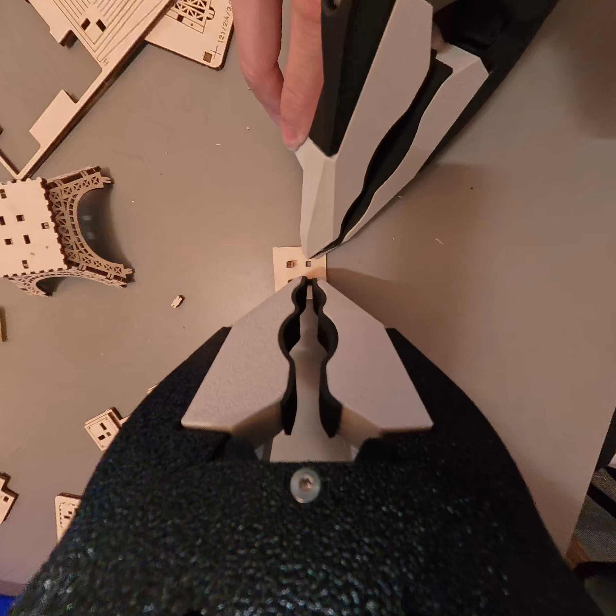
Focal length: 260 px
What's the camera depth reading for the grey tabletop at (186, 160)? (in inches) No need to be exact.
about 6 inches
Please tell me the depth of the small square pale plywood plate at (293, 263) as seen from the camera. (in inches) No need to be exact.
about 6 inches
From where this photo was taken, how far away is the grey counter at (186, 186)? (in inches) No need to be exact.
about 6 inches
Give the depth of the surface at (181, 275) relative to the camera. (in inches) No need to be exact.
about 7 inches
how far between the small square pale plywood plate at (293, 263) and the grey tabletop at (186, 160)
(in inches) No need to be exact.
about 3 inches
